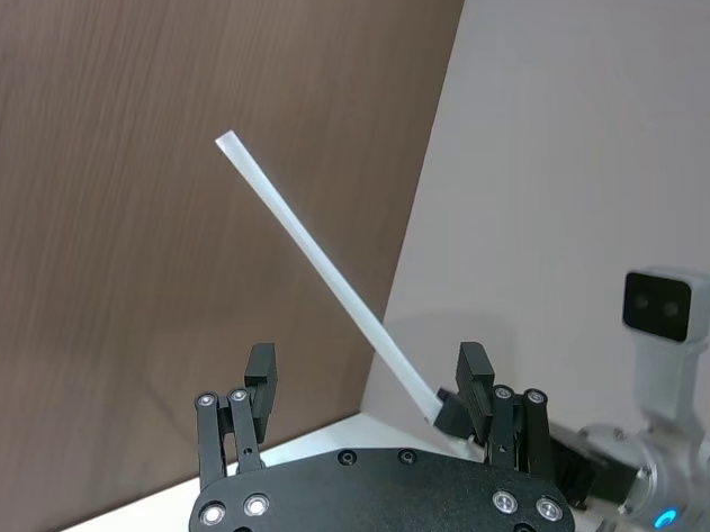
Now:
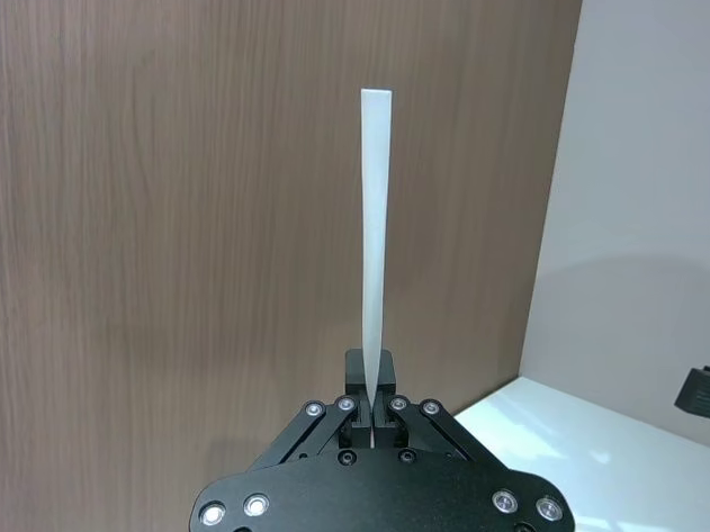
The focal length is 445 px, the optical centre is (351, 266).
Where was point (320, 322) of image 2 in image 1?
[155, 328]
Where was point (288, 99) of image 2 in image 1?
[151, 120]
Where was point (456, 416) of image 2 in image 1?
[291, 443]
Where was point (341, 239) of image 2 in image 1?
[188, 254]
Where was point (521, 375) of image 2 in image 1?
[361, 411]
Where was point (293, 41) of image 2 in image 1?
[163, 72]
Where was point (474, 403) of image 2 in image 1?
[311, 431]
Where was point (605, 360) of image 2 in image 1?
hidden
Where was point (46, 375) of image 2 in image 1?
out of view
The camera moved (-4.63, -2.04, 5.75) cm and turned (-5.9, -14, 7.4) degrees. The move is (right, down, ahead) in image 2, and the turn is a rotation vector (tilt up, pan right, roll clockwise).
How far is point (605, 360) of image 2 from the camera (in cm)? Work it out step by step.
In image 1: hidden, so can't triangulate
Depth ~ 71.3 cm
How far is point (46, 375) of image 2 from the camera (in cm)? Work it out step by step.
In image 1: out of view, so can't triangulate
Depth ~ 25.5 cm
